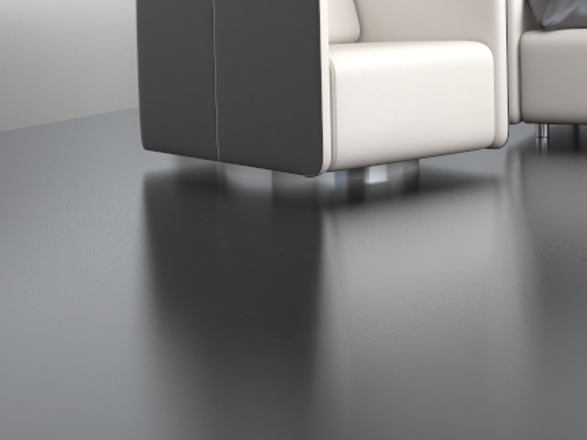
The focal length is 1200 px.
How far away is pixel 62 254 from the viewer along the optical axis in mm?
2566

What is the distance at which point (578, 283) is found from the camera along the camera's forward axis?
226 centimetres

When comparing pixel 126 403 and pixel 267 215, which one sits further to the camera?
pixel 267 215

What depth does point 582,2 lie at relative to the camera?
13.8ft

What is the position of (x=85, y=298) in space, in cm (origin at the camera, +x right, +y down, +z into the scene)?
(-38, 14, 221)

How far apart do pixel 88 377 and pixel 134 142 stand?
271cm

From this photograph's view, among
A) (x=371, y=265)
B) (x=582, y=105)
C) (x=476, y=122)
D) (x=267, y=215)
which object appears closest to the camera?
(x=371, y=265)

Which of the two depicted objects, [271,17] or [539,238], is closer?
[539,238]

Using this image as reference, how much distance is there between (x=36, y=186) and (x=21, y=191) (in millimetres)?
93

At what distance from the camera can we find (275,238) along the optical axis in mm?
2694

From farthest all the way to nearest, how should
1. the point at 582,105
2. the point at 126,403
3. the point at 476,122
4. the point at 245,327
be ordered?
the point at 582,105 > the point at 476,122 > the point at 245,327 > the point at 126,403

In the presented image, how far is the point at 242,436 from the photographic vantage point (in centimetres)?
154

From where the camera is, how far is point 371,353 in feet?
6.12

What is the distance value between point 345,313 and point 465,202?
108cm

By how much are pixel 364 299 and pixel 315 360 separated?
1.16 feet

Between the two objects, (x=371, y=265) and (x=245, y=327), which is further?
(x=371, y=265)

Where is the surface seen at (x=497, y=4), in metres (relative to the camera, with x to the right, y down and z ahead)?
(0.61, -0.64, 3.56)

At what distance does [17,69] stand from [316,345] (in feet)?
10.9

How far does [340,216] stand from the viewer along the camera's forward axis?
293 centimetres

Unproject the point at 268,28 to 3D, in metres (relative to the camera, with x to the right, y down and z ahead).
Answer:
(-0.07, -0.52, 3.26)

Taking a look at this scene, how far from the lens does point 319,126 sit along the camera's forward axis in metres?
3.17

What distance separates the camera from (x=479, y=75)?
3.54m

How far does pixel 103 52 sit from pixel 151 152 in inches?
58.6
